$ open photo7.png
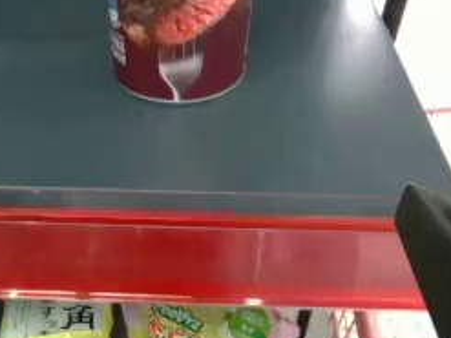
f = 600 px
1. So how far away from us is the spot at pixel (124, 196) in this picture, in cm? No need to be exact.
approx. 23 cm
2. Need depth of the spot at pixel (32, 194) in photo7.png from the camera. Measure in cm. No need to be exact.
approx. 23 cm
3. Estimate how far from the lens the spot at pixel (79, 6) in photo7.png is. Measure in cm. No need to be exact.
approx. 35 cm
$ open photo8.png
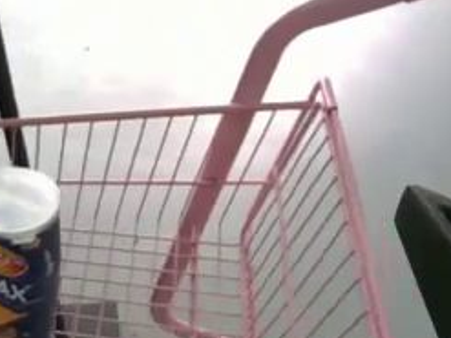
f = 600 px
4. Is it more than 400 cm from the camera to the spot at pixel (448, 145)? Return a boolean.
false
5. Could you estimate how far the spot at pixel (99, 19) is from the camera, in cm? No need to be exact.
approx. 225 cm
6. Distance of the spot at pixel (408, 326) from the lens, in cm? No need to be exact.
approx. 137 cm
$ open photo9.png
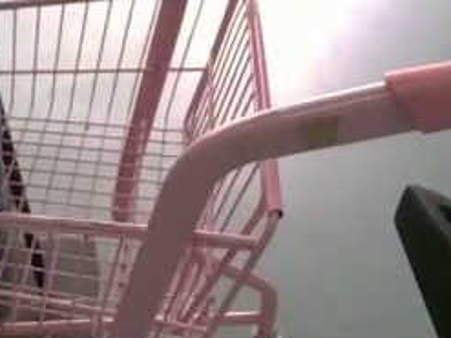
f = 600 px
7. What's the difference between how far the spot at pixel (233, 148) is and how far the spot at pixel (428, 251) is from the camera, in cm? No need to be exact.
approx. 20 cm
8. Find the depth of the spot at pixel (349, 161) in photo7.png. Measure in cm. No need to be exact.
approx. 26 cm
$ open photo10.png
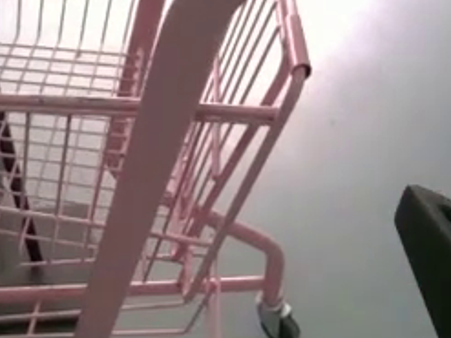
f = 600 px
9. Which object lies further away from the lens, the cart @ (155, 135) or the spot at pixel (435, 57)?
the spot at pixel (435, 57)
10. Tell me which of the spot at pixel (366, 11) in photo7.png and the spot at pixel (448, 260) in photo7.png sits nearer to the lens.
the spot at pixel (448, 260) in photo7.png
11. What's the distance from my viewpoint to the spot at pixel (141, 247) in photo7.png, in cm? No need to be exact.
approx. 23 cm
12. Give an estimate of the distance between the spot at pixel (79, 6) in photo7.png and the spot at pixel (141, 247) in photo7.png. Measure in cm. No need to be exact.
approx. 18 cm
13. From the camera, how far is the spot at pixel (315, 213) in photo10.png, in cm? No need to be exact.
approx. 135 cm
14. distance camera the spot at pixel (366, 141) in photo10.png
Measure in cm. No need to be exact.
approx. 154 cm
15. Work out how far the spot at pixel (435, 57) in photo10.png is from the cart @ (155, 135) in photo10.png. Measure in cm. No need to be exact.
approx. 164 cm
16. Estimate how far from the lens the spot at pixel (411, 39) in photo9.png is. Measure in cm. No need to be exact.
approx. 212 cm
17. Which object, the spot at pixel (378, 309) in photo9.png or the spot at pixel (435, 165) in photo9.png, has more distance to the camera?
the spot at pixel (435, 165) in photo9.png
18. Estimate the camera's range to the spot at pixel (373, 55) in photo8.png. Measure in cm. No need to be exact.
approx. 213 cm
